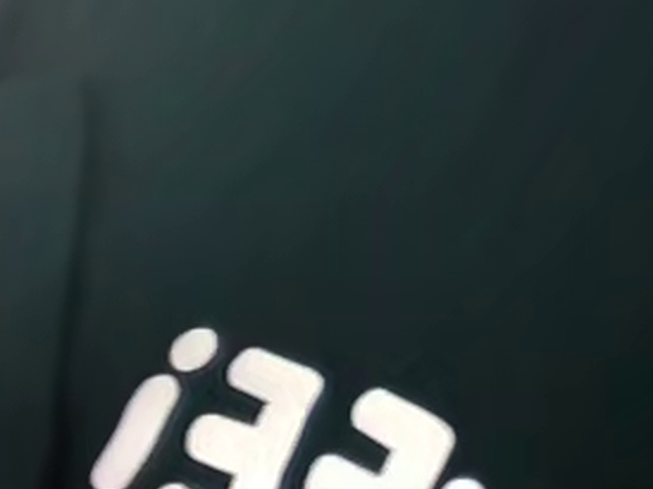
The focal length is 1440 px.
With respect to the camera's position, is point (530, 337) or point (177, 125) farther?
point (177, 125)

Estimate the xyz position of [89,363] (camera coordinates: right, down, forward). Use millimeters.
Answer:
(-68, 34, 423)

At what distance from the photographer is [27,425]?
42.2cm

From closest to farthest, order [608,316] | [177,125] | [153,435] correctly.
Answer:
[608,316], [153,435], [177,125]

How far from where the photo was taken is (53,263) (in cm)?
45.3

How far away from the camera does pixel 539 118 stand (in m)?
0.40

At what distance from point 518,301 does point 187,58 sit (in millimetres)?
166

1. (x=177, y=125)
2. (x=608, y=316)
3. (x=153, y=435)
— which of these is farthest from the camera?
(x=177, y=125)

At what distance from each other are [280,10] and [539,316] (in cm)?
16.1

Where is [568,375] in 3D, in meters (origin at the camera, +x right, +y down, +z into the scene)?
(0.058, 0.032, 0.345)

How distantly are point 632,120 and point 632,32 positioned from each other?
0.100 ft

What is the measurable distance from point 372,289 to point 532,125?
0.208 ft

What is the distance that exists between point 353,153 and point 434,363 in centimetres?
8.1

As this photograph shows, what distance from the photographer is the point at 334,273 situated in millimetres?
399

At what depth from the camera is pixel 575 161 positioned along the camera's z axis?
14.99 inches

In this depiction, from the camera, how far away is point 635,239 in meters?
0.36

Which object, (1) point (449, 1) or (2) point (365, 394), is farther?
(1) point (449, 1)

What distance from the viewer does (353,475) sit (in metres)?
0.36

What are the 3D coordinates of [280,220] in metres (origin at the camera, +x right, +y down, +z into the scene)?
(-0.013, -0.007, 0.419)

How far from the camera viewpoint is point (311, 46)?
1.495ft

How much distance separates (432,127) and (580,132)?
0.05 metres

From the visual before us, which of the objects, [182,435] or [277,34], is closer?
[182,435]

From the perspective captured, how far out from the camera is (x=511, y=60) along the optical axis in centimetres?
41.2
